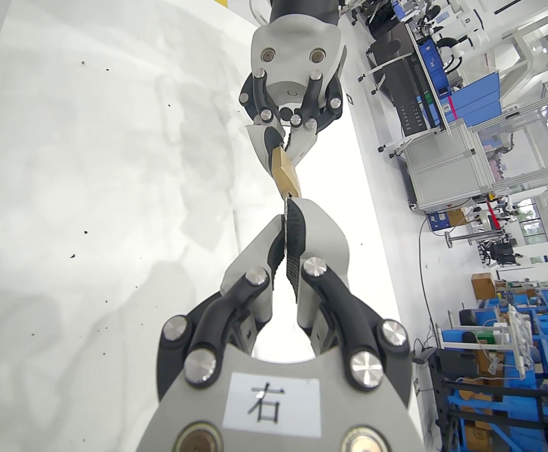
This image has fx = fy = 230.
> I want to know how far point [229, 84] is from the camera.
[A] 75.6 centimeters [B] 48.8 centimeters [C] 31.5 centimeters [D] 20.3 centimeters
C
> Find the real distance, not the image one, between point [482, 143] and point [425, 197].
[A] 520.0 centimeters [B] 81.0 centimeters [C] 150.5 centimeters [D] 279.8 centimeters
B
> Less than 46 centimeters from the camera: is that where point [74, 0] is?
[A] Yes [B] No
A
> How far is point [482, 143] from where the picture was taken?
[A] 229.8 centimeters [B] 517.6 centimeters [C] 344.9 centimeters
A
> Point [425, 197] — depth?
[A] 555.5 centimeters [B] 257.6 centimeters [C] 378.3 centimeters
B
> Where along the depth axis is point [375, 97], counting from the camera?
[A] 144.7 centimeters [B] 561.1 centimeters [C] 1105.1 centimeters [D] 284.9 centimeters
D
